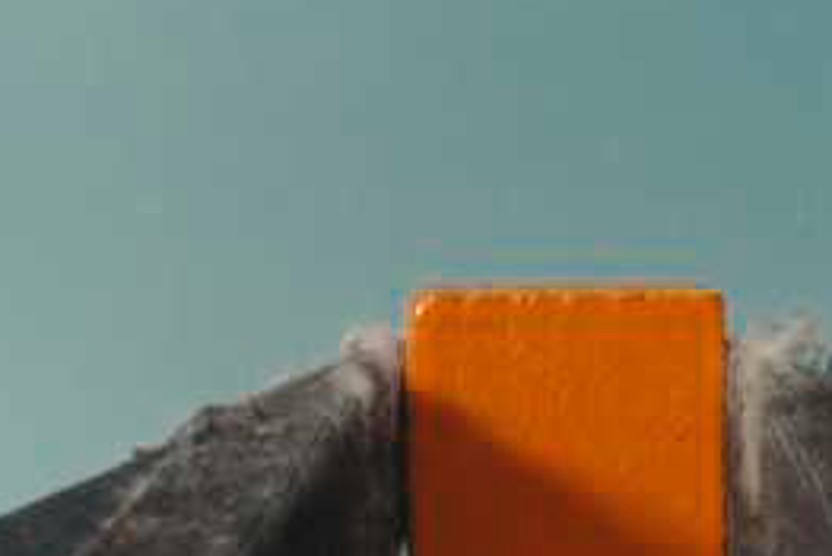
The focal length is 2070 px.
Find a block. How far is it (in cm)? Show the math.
Position in the image: (563, 401)
Edges: (408, 451), (722, 451)
Apparent span = 722 - 408 = 314 px
Real span ≈ 2.3 cm
Distance = focal length · real span / apparent span = 2070 · 2.3 / 314 = 15.2 cm
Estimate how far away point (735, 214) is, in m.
0.32
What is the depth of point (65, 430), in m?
0.33
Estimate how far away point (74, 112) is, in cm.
33.1
